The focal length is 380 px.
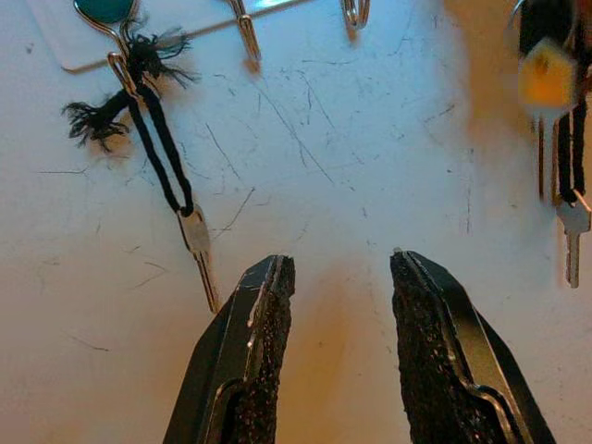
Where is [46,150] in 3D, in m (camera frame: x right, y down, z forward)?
(-0.083, -0.023, 0.124)

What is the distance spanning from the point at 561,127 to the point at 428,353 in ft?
0.353

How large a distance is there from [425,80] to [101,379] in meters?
0.168

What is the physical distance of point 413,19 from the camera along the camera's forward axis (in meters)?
0.135

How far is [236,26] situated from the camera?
4.91 inches

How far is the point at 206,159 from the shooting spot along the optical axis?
13.2 centimetres

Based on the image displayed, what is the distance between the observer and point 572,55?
109 mm

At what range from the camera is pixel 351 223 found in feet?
0.472

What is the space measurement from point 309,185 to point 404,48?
6.0cm

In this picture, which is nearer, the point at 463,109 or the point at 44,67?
the point at 44,67

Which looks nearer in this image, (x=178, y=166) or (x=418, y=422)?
(x=418, y=422)

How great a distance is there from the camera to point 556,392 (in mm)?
171

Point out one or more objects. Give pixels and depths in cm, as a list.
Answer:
- yellow tag (548, 82): 11.8 cm

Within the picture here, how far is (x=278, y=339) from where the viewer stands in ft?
0.300

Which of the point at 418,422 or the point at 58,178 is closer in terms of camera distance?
the point at 418,422

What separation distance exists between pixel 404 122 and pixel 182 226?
0.090 m

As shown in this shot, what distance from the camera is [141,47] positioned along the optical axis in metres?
0.119

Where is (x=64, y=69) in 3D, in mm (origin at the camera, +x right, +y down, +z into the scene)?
(-73, -47, 117)
